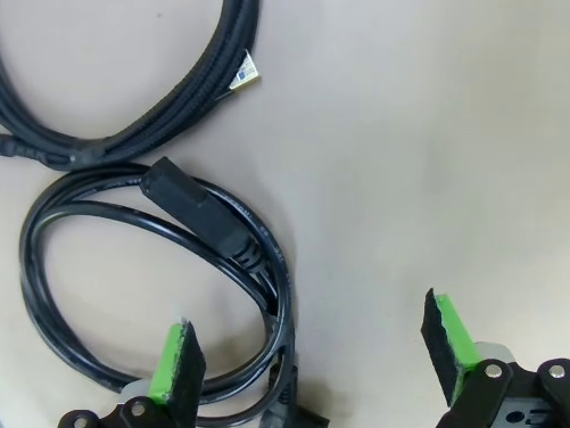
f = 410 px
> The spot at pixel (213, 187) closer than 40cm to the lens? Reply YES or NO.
YES
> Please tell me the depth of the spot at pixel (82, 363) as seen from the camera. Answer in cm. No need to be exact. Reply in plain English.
About 21cm from the camera.
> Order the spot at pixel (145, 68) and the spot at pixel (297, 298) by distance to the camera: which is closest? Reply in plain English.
The spot at pixel (145, 68) sits closer.
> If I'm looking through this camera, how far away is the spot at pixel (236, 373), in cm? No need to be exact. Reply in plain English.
Close to 20cm.
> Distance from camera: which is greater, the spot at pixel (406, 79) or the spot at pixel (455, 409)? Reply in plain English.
The farther one is the spot at pixel (406, 79).
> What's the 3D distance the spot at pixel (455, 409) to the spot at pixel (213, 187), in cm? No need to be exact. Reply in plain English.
approx 13cm
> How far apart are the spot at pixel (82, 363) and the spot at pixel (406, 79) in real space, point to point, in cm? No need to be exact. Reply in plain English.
Around 23cm.
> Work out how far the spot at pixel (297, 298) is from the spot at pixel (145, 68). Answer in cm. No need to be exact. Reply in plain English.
Roughly 13cm in a straight line.
